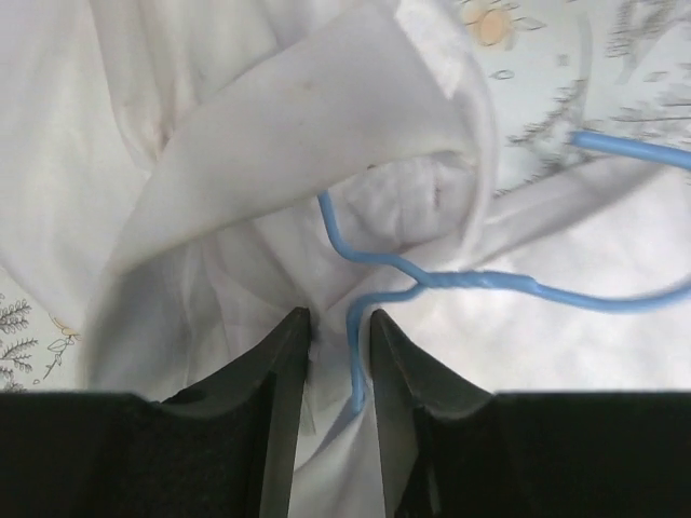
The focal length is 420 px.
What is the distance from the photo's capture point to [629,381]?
0.166 metres

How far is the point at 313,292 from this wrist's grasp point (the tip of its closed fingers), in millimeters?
12

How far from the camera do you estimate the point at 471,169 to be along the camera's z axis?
0.489 feet

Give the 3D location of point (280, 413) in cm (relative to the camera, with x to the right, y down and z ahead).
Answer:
(-1.4, 3.1, 8.7)

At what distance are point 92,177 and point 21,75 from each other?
0.036 meters

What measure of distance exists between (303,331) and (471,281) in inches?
2.74

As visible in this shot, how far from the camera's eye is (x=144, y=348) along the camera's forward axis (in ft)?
0.445

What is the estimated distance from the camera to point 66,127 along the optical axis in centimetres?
12.8

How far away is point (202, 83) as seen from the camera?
0.381ft

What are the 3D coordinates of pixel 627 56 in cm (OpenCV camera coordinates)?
(10.3, -7.6, 15.2)

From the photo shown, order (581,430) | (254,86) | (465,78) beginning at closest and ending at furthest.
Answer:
(581,430), (254,86), (465,78)

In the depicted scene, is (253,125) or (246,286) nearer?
(253,125)

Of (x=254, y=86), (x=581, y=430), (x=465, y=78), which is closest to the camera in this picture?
(x=581, y=430)

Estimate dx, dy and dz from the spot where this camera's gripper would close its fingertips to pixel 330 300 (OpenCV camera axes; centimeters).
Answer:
(-0.2, -0.5, 0.4)

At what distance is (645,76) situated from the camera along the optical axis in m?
0.152

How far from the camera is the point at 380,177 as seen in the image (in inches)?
6.06

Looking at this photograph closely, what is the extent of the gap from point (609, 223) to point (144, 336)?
6.84 inches

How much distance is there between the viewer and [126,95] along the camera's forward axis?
0.408ft

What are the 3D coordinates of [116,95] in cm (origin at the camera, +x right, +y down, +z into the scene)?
(-7.0, -5.1, 12.5)

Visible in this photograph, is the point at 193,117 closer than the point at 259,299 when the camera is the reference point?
Yes

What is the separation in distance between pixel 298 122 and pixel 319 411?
0.107 meters

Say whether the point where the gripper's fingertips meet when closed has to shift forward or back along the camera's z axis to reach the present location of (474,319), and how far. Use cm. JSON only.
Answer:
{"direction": "forward", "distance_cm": 2.0}

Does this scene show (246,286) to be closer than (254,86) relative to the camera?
No

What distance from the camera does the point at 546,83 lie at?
15.8 centimetres

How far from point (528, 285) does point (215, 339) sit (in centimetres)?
12.3

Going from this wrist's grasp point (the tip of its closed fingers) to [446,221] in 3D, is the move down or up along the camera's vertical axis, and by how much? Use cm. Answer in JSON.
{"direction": "up", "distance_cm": 3.4}

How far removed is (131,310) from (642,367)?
18.9cm
